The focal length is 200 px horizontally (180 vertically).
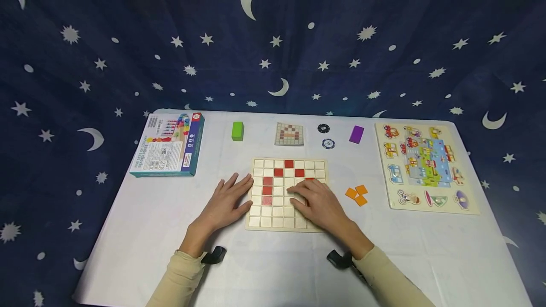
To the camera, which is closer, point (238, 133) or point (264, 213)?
point (264, 213)

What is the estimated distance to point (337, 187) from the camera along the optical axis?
0.551 metres

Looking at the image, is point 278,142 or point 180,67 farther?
point 278,142

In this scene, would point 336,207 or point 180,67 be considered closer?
point 336,207

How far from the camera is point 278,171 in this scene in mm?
575

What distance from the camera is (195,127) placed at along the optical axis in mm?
618

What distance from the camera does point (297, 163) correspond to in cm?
58.6

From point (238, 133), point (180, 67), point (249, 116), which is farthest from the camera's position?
point (249, 116)

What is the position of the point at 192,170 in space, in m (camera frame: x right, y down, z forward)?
(-0.224, 0.054, 0.565)

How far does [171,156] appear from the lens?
0.569m

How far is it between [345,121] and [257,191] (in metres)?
0.387

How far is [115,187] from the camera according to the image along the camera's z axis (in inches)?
22.05

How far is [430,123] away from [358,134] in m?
0.252

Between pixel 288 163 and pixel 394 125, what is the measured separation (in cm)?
37.4

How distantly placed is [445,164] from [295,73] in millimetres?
517

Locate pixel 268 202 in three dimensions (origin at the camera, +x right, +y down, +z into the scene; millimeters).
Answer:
(-8, 144, 529)

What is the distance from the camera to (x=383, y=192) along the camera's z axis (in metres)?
0.539

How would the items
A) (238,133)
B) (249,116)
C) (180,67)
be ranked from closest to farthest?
(180,67) < (238,133) < (249,116)

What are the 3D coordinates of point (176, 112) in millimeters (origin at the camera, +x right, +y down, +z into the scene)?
(-309, -149, 651)

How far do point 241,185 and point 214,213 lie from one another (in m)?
0.110

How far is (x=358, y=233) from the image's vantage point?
41.7 cm

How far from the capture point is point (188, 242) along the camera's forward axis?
41.5cm

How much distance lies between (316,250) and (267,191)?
0.645ft
